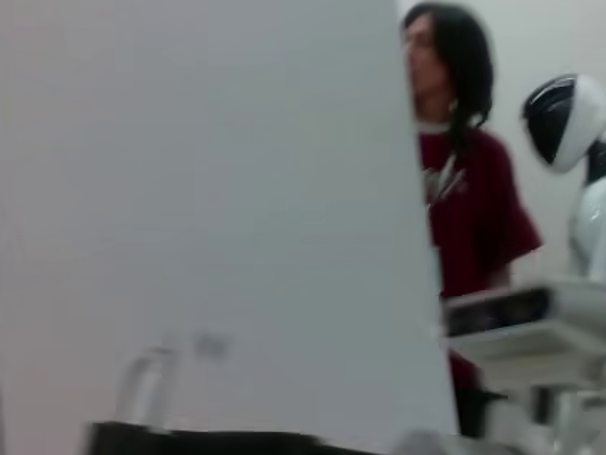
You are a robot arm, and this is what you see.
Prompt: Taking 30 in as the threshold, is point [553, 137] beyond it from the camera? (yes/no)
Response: yes

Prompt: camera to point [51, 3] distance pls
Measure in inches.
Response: It's roughly 31 in from the lens.

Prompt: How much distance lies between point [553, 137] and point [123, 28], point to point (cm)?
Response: The distance is about 139 cm.

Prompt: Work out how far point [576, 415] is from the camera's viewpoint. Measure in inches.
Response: I'd estimate 72 in.

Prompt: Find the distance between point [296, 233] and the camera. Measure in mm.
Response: Estimated at 770 mm.

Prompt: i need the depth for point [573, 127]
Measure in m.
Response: Around 1.95 m.

